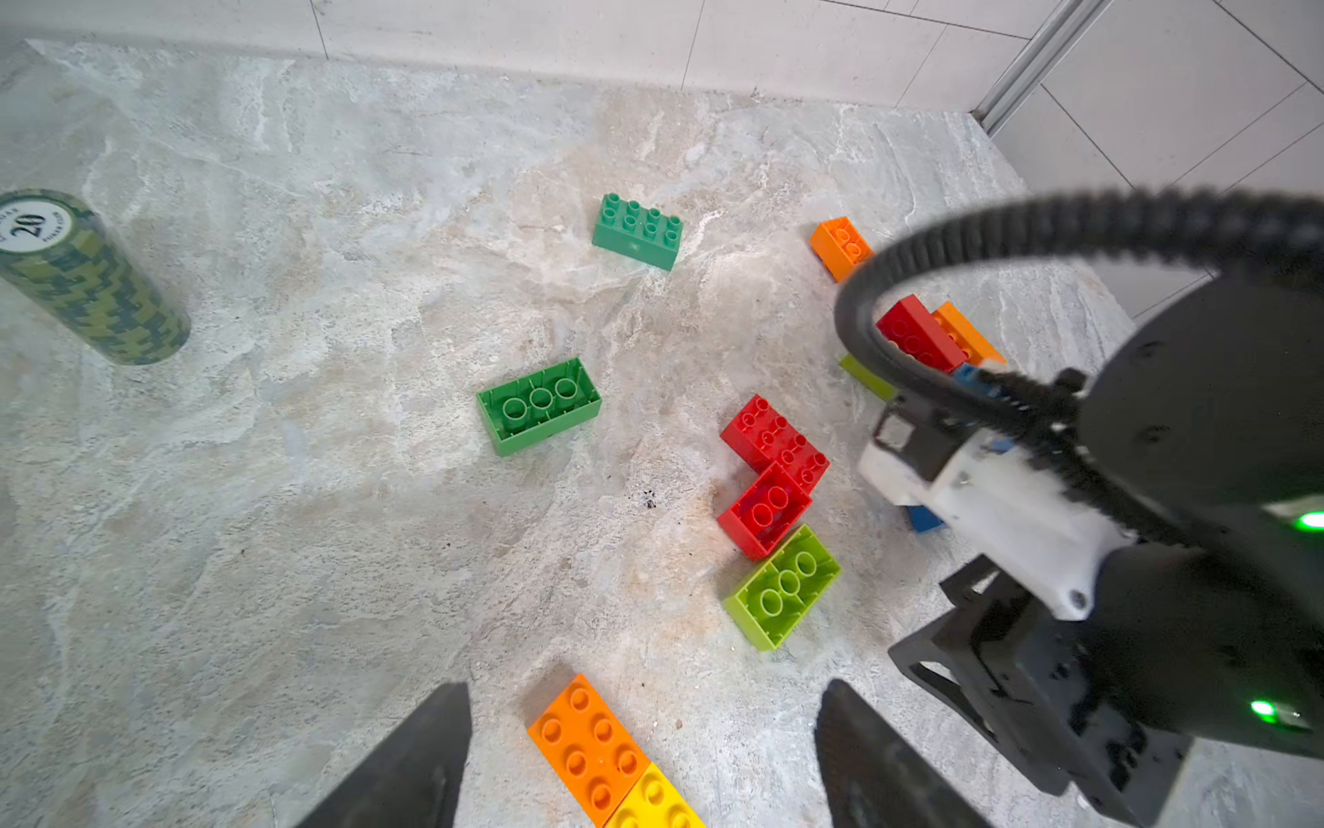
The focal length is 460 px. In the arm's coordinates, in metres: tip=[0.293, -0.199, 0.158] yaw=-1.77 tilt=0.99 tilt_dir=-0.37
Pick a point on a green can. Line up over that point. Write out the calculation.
Green can: pixel (126, 323)
Where the gripper would land: (571, 701)
Offset right in the picture ≈ -0.220 m
Offset up in the picture ≈ 0.146 m
Picture right, in the arm's axes = (cos(yaw), sin(yaw)) = (cos(-1.77), sin(-1.77)) = (-0.198, -0.980)
Picture up, in the arm's axes = (-sin(yaw), cos(yaw)) = (0.980, -0.198)
Move = offset right · picture right + offset up · picture up = -0.220 · (-0.198, -0.980) + 0.146 · (0.980, -0.198) = (0.187, 0.187) m
Target = tip + move = (0.293, -0.199) + (0.187, 0.187) = (0.480, -0.012) m
Length of the move = √(0.187² + 0.187²) = 0.264 m
Lined up before the move (within 0.02 m)? 0.264 ≥ 0.02, so no
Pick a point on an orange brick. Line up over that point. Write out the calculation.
Orange brick: pixel (595, 757)
Where the gripper would land: (571, 701)
Offset right in the picture ≈ 0.011 m
Offset up in the picture ≈ -0.020 m
Picture right, in the arm's axes = (cos(yaw), sin(yaw)) = (cos(-1.77), sin(-1.77)) = (-0.198, -0.980)
Picture up, in the arm's axes = (-sin(yaw), cos(yaw)) = (0.980, -0.198)
Move = offset right · picture right + offset up · picture up = 0.011 · (-0.198, -0.980) + (-0.020) · (0.980, -0.198) = (-0.022, -0.007) m
Target = tip + move = (0.293, -0.199) + (-0.022, -0.007) = (0.271, -0.206) m
Length of the move = √((-0.022)² + (-0.007)²) = 0.023 m
Lined up before the move (within 0.02 m)? 0.023 ≥ 0.02, so no
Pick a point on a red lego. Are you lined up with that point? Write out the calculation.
Red lego: pixel (769, 507)
Where the gripper would land: (571, 701)
Offset right in the picture ≈ 0.107 m
Offset up in the picture ≈ 0.091 m
Picture right, in the arm's axes = (cos(yaw), sin(yaw)) = (cos(-1.77), sin(-1.77)) = (-0.198, -0.980)
Picture up, in the arm's axes = (-sin(yaw), cos(yaw)) = (0.980, -0.198)
Move = offset right · picture right + offset up · picture up = 0.107 · (-0.198, -0.980) + 0.091 · (0.980, -0.198) = (0.068, -0.123) m
Target = tip + move = (0.293, -0.199) + (0.068, -0.123) = (0.361, -0.322) m
Length of the move = √(0.068² + (-0.123)²) = 0.141 m
Lined up (within 0.02 m)? 0.141 ≥ 0.02, so no
